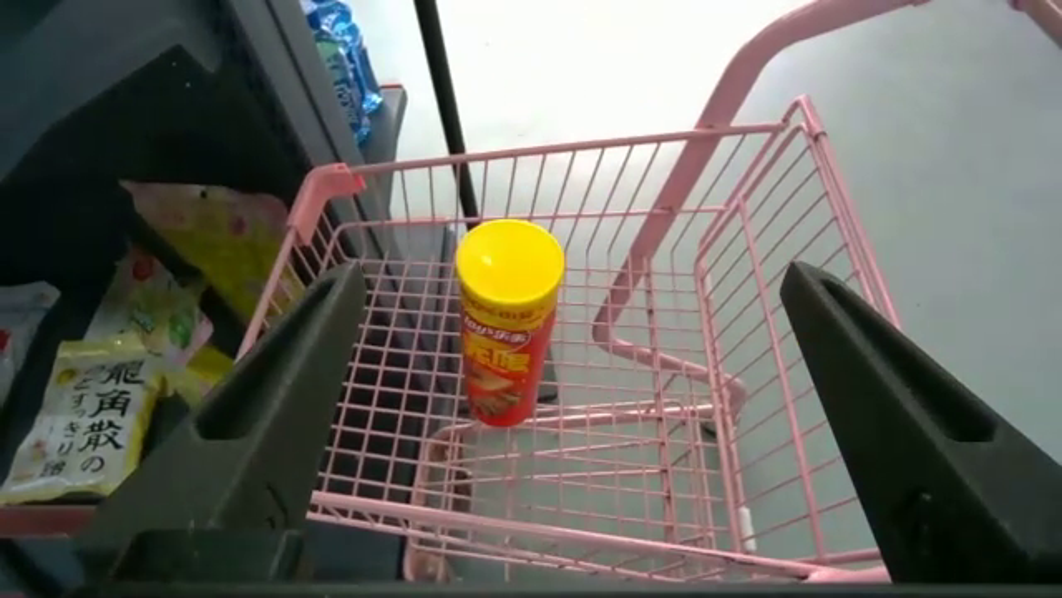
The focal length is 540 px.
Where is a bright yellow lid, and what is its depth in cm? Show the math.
Position in the image: (510, 254)
Endpoints: (457, 262), (563, 262)
Size in pixels = 563 − 457 = 106 px
Real size ≈ 6.5 cm
Depth = focal length × real size / size in pixels = 540 × 6.5 / 106 = 33.1 cm
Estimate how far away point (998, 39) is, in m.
1.94
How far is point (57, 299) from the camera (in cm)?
67.9
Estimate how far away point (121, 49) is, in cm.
32.7
